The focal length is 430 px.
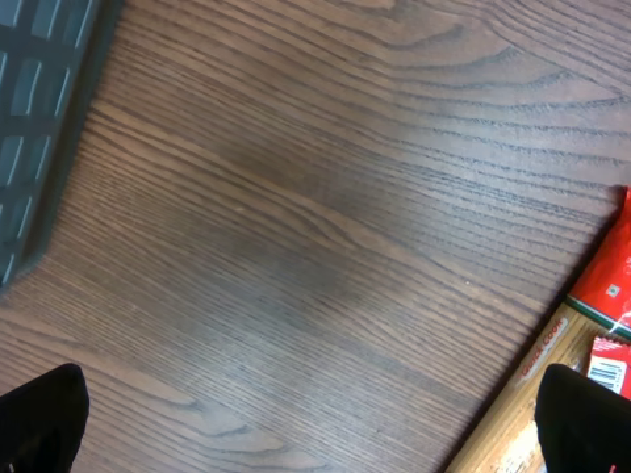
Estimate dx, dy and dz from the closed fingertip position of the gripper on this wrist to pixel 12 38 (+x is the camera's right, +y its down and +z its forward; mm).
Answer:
(-119, -114, 73)

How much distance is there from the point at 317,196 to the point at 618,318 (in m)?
0.17

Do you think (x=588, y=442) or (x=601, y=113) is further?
(x=601, y=113)

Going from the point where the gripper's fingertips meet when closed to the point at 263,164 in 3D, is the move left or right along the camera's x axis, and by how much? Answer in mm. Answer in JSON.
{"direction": "left", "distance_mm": 29}

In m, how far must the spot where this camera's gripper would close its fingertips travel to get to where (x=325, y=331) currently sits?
0.18

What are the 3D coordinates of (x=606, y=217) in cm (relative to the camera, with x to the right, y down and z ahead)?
(16.5, -1.1, 24.4)

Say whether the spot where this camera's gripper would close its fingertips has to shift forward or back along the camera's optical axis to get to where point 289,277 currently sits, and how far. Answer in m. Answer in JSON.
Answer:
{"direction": "forward", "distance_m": 0.177}

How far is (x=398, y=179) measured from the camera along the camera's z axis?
0.832 ft

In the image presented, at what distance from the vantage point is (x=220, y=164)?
26.4cm

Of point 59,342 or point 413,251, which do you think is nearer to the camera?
point 413,251

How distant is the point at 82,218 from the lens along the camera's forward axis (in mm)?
281

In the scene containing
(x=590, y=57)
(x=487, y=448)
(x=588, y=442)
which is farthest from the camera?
(x=487, y=448)

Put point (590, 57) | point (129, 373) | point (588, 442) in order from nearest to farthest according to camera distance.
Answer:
1. point (588, 442)
2. point (590, 57)
3. point (129, 373)

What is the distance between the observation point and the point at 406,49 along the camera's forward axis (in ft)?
0.79

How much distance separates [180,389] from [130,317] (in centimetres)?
6.2

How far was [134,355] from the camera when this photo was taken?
29.6 cm

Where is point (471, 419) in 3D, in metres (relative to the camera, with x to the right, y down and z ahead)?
(0.100, 0.118, 0.276)

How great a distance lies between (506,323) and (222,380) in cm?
18.8

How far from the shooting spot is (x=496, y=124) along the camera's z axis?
242 millimetres

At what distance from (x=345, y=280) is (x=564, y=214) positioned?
0.435 feet

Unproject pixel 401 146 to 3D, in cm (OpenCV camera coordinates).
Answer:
(5.0, -5.2, 25.0)

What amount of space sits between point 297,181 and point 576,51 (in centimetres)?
16.8

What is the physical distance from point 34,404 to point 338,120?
211 millimetres

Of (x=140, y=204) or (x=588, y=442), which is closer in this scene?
(x=588, y=442)

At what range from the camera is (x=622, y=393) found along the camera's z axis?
0.716ft

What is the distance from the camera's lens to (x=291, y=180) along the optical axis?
10.27 inches

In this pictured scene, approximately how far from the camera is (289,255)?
27.0cm
